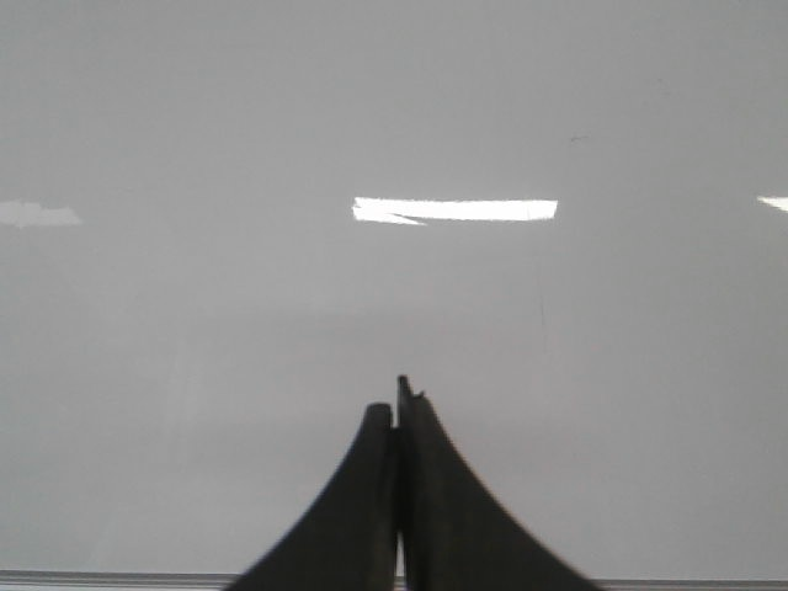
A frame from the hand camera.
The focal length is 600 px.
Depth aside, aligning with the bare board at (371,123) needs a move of 0.6 inches left and 1.4 inches up.
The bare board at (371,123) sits 13.2 inches from the camera.
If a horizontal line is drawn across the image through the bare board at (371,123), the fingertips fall below it.
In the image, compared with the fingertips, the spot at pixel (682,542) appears lower.
